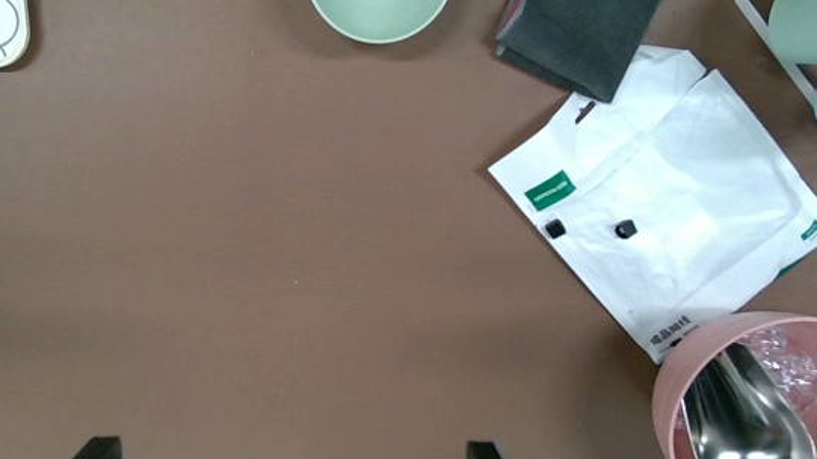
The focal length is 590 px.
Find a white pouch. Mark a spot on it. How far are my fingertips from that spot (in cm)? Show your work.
Where the fingertips would meet: pixel (299, 455), depth ≈ 16.4 cm
White pouch: pixel (663, 194), depth ≈ 53.4 cm
Ahead = object depth - fingertip depth = 53.4 - 16.4 = 37.0 cm
Right of the fingertips ≈ 31.1 cm
Down from the fingertips ≈ -10.4 cm
Distance = √(ahead² + right² + down²) = √(37.0² + 31.1² + (-10.4)²) = 49.4 cm
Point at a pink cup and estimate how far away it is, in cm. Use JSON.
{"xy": [698, 349], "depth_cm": 51.7}
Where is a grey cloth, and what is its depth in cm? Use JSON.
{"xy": [577, 29], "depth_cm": 49.5}
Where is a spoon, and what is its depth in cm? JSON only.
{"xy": [751, 440], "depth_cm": 51.4}
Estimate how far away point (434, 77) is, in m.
0.521
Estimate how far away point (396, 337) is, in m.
0.572
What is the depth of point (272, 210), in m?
0.547
